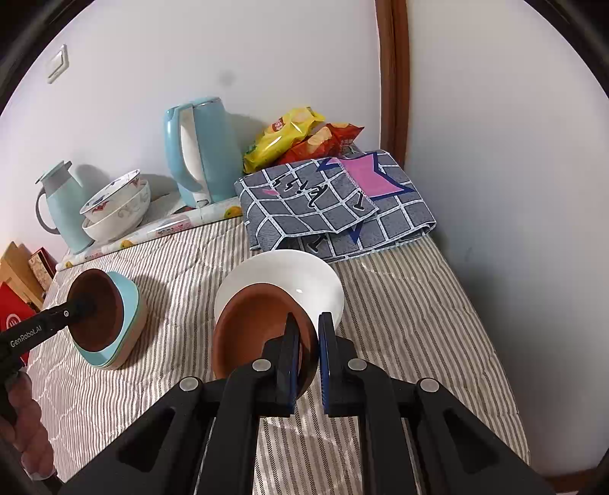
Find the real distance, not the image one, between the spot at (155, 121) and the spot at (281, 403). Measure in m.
0.594

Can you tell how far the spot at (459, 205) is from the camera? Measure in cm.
37.8

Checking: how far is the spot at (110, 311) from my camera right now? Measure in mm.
134

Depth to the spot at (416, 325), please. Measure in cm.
23.9

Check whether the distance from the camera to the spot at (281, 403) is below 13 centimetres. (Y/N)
Y

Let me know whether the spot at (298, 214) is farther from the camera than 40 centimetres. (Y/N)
N

